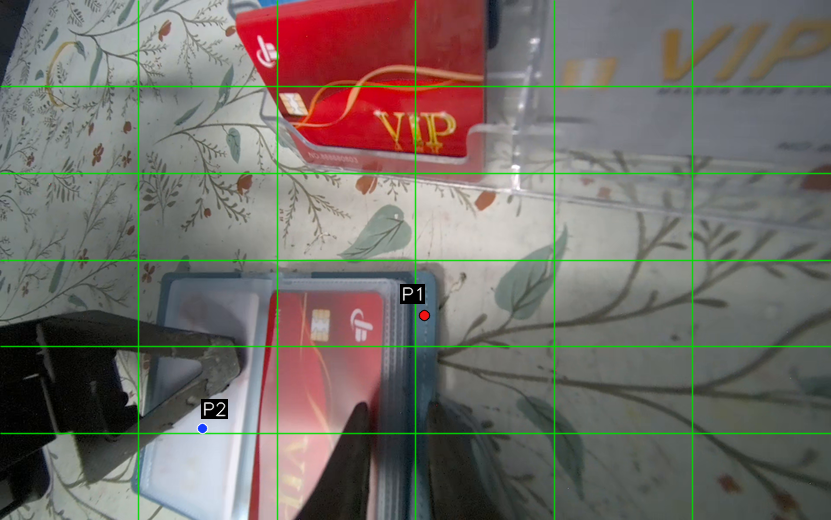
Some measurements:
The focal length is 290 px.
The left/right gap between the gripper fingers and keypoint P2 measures 8.9 centimetres to the left.
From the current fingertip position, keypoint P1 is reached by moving 1.0 centimetres to the right, 2.1 centimetres up and 2.3 centimetres forward.
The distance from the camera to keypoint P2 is 13.3 centimetres.
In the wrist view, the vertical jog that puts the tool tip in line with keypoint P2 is 3.9 centimetres down.
